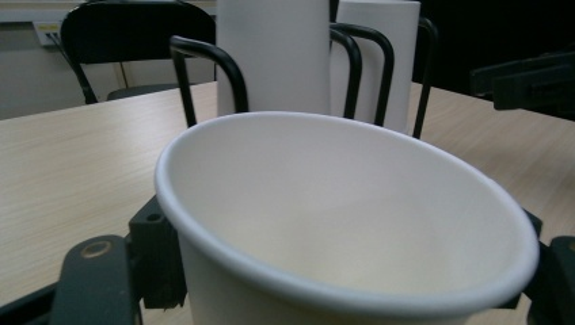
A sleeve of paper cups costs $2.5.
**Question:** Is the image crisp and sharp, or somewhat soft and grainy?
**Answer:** The image is somewhat soft and grainy.

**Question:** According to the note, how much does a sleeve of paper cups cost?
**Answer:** A sleeve of paper cups costs $2.5.

**Question:** Estimate the camera's range to the spot at x=118, y=65. Tell me briefly.
**Answer:** Maybe 52.6 inches.

**Question:** 30 inches — is the spot at x=101, y=145 closer than that to the camera? Write 1 for yes and 0 for no.
**Answer:** 1

**Question:** Verify: the spot at x=449, y=264 has smaller depth from the camera than the cup seen at x=339, y=224. Write 1 for yes and 0 for no.
**Answer:** 1

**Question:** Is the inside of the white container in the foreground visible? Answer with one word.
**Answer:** Yes

**Question:** What is the Euclidean distance between the spot at x=101, y=145 and the cup seen at x=339, y=224? Tell me briefly.
**Answer:** Close to 12.3 inches.

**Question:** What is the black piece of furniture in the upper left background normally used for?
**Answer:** It is normally used for sitting on.

